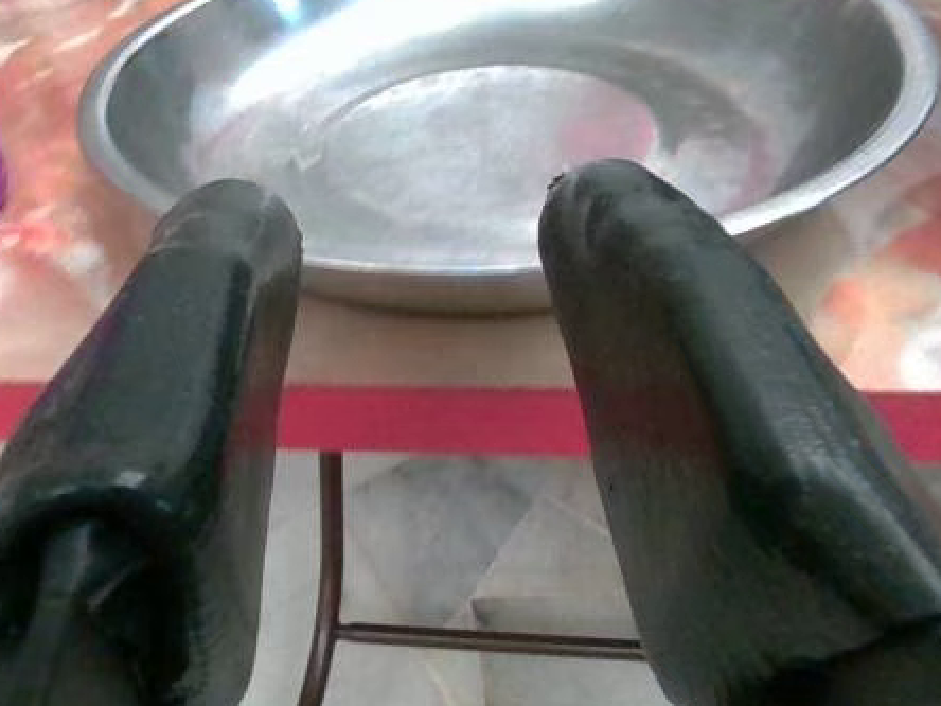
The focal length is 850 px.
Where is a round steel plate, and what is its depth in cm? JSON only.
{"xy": [516, 87], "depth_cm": 24.9}
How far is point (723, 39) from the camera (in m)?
0.237
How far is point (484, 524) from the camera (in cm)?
101.6
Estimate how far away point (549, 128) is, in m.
0.231
